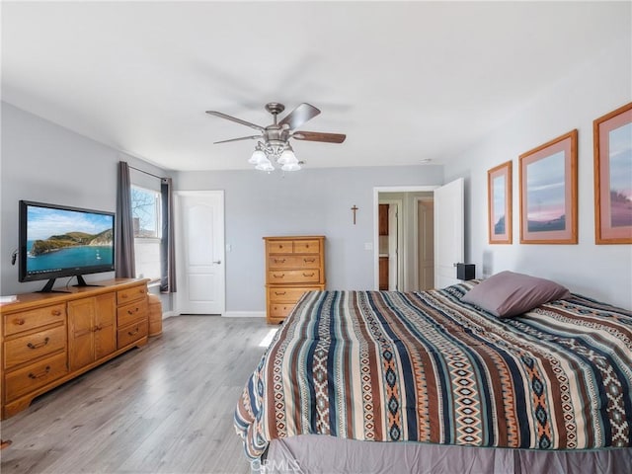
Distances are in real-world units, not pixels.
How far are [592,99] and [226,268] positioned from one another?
4.69 m

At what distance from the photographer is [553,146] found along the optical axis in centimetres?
224

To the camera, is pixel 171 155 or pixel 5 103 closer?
pixel 5 103

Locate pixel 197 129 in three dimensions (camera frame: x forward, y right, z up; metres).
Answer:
(3.10, -1.25, 1.13)

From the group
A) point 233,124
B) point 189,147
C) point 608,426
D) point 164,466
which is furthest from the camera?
point 189,147

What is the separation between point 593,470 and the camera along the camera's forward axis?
1.24 meters

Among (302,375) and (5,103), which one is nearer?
(302,375)

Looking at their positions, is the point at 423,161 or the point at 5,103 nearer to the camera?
the point at 5,103

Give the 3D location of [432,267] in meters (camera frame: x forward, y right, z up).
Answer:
(5.88, 2.32, -0.60)

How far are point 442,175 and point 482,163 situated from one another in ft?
4.19

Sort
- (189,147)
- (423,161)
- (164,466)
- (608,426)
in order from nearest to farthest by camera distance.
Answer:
(608,426) < (164,466) < (189,147) < (423,161)

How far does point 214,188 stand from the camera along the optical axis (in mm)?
4930

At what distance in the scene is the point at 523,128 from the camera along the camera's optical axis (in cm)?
264

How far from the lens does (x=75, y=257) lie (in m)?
2.89

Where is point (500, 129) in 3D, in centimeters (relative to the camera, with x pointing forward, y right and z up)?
(304, 190, 111)

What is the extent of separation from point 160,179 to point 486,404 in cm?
503

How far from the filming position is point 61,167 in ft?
9.93

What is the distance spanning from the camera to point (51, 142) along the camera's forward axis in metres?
2.92

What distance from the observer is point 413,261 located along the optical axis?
5.80 meters

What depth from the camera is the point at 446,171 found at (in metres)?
4.57

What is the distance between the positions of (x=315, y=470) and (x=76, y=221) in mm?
3084

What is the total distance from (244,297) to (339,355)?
3778mm

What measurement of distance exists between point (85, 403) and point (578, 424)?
3.15m
